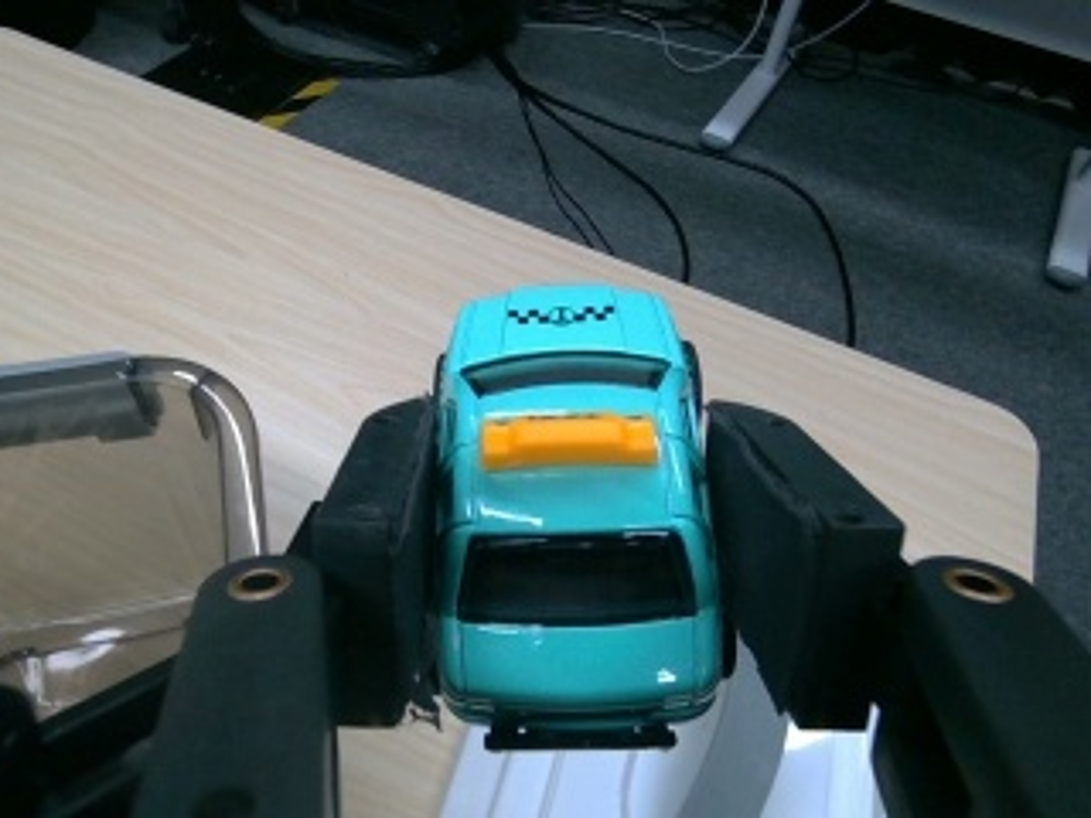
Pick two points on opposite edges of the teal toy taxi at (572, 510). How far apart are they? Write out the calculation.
Actual span ≈ 6.3 cm
Endpoints: (572, 288), (572, 744)
Span in pixels = 744 - 288 = 456 px
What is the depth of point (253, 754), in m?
0.05
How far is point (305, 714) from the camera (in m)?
0.05
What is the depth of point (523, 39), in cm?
185.9
